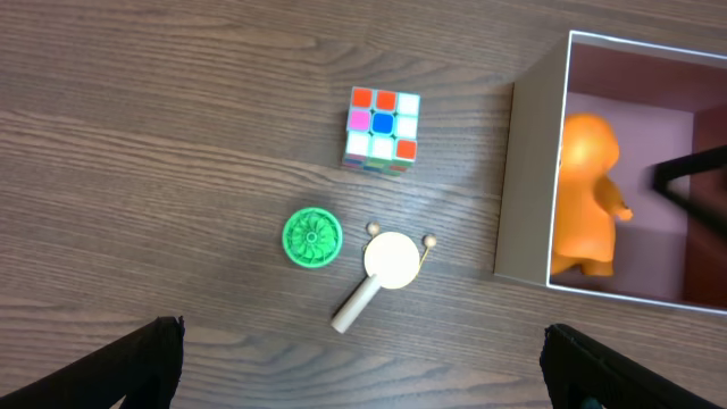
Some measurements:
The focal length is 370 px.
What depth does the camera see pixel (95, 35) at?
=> 34.4 cm.
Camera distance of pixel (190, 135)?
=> 34.1 cm.
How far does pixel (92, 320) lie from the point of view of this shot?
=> 32.1 cm.
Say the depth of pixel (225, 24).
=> 35.2 cm.
